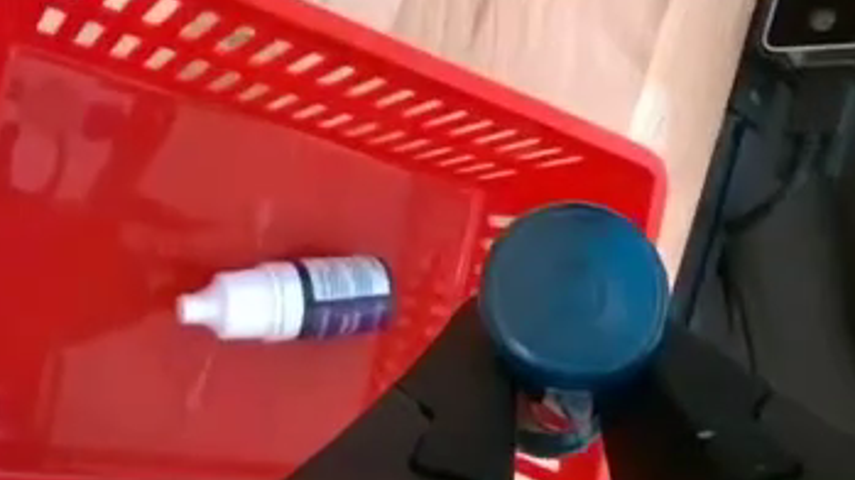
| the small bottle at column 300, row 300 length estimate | 5 centimetres. |
